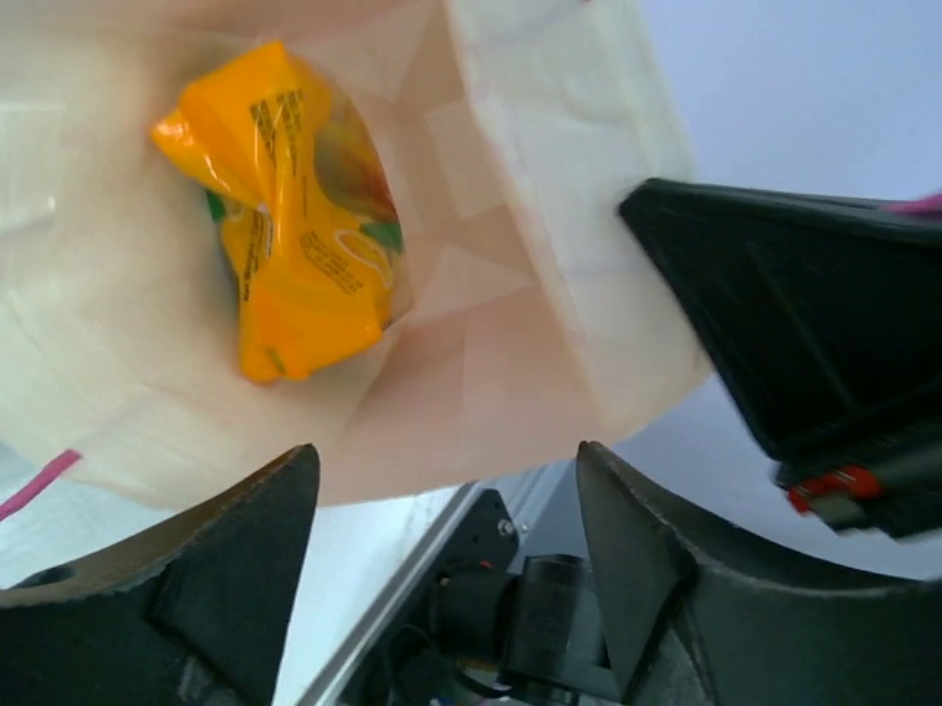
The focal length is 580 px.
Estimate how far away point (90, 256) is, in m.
0.224
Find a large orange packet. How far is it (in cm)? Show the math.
Position in the image: (302, 237)
Edges: (232, 61), (345, 358)
Size in the image = sqrt((345 - 232)^2 + (358 - 61)^2) = 318 px
Real size: about 12.6 cm
Distance = focal length * real size / size in the image = 580 * 12.6 / 318 = 23.0 cm
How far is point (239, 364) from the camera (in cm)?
27.1
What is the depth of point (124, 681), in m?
0.065
